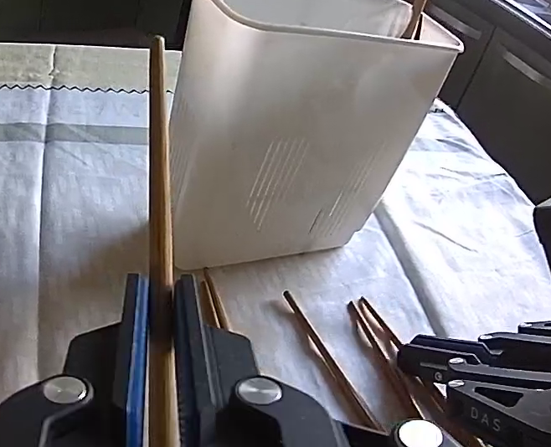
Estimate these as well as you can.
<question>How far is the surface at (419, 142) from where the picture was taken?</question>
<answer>Around 50.1 cm</answer>
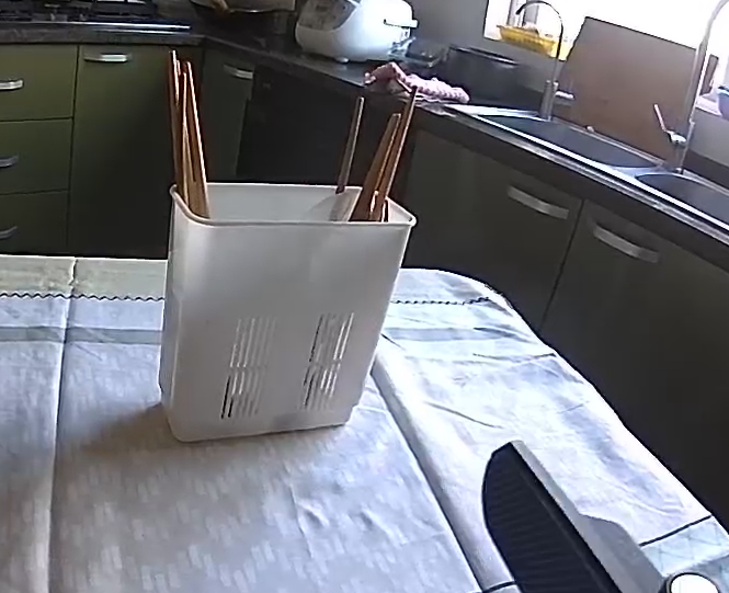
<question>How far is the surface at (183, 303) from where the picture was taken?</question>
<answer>Around 37.2 cm</answer>
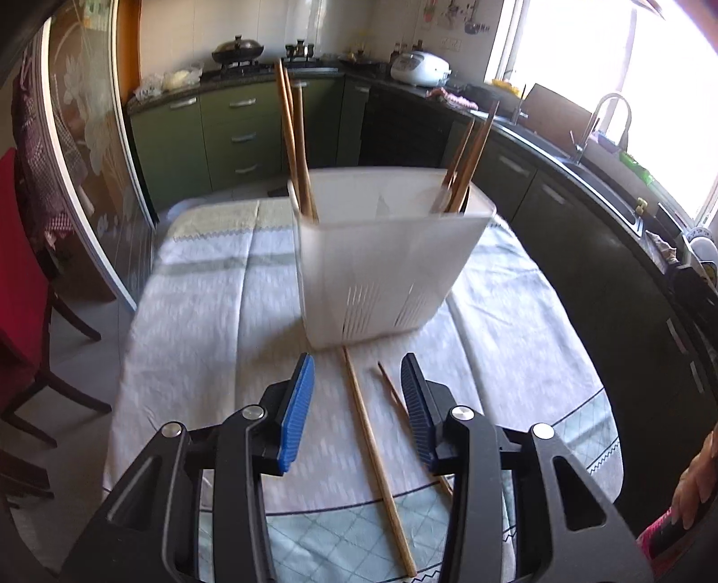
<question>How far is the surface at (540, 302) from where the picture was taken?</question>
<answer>Around 35.0 cm</answer>
